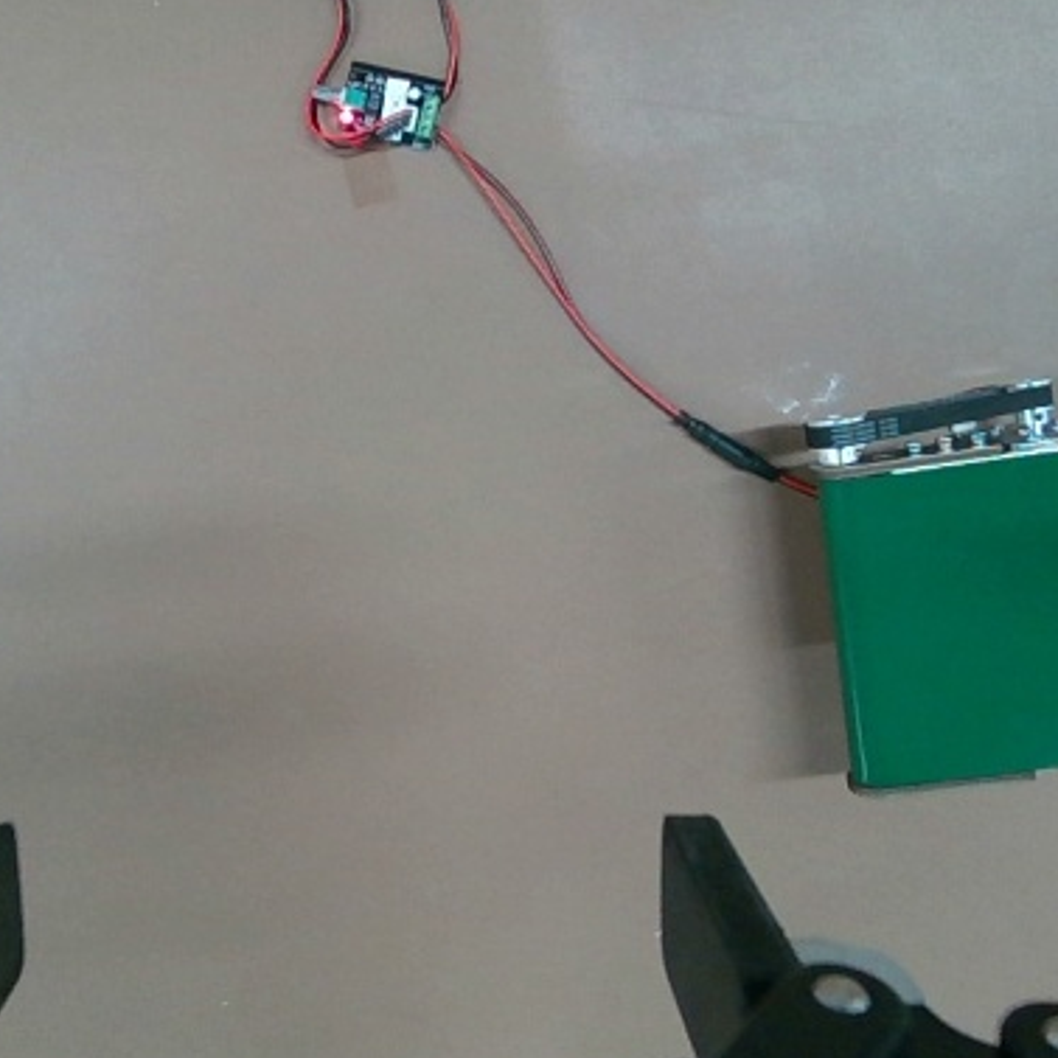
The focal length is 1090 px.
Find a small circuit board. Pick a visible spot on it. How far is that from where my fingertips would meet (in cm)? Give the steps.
Where the fingertips would meet: at (347, 844), depth ≈ 16.4 cm
Small circuit board: at (391, 99), depth ≈ 54.4 cm
Ahead = object depth − fingertip depth = 54.4 − 16.4 = 38.0 cm
Right of the fingertips ≈ -0.2 cm
Down from the fingertips ≈ -22.9 cm
Total distance = √(ahead² + right² + down²) = √(38.0² + (-0.2)² + (-22.9)²) = 44.4 cm
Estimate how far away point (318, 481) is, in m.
0.58
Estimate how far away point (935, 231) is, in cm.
54.2
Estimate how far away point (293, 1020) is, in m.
0.61
